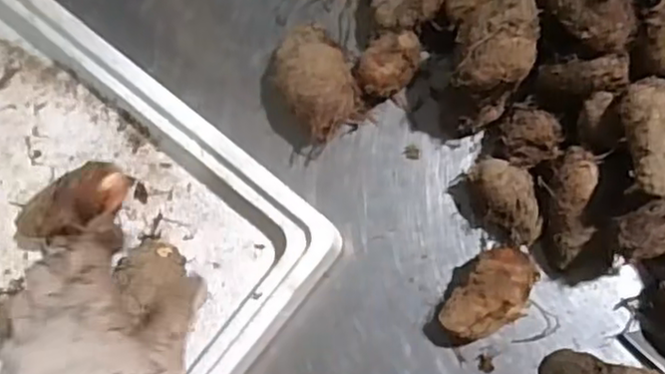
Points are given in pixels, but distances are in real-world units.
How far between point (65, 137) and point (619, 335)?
0.428 m

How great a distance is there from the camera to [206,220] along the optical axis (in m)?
0.505

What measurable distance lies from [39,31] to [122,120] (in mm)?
88

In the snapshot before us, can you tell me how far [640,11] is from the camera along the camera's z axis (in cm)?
41.2

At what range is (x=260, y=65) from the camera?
542 millimetres

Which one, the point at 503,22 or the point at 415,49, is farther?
the point at 415,49

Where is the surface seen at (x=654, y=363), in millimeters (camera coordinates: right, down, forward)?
(214, 117, 447)

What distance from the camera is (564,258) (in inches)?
17.97

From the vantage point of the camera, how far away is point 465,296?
1.492 feet

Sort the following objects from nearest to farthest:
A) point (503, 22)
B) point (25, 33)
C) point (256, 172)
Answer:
point (503, 22)
point (256, 172)
point (25, 33)

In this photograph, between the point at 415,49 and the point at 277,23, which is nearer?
the point at 415,49

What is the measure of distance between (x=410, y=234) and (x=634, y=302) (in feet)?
0.524

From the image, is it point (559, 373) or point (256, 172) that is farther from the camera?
point (256, 172)

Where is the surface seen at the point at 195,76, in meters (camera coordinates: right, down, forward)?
(-0.105, -0.085, 0.544)

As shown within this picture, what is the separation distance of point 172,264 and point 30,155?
15.7cm

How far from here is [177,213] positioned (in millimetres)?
510

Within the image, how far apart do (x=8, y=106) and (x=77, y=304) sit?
0.224 m

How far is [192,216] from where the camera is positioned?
0.509 m

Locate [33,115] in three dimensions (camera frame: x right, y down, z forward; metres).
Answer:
(-0.228, -0.054, 0.540)

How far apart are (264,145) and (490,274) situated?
0.195 meters

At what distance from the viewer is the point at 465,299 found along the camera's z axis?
0.454m

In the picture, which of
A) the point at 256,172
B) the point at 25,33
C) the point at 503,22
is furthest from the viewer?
the point at 25,33

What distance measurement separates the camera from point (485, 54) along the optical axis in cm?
43.2
